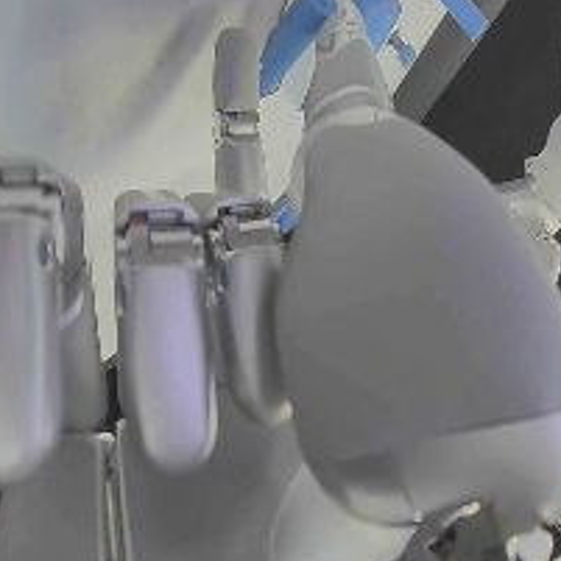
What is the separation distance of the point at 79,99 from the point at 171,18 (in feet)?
0.12

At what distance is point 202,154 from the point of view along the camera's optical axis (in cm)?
18.4

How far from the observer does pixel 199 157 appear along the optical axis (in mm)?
184

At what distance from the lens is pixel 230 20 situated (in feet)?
0.40

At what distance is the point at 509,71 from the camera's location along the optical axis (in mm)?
604

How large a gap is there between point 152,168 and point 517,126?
76.9 cm

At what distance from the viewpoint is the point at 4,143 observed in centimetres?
9.3

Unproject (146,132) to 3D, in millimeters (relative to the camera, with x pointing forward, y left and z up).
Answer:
(139, 54, 45)

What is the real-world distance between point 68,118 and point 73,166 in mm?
22

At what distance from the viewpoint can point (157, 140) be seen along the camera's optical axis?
0.15 meters

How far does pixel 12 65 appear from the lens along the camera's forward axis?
0.08 metres

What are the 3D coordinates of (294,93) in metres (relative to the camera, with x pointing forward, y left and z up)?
(0.173, -0.006, 0.072)

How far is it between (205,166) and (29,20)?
12.7cm

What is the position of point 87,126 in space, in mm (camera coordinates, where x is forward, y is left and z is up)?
(114, 67, 38)

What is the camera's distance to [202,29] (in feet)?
0.38

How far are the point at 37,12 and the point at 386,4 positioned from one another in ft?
0.43

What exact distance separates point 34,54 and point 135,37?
0.104 ft

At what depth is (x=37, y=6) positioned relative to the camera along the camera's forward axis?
0.229ft
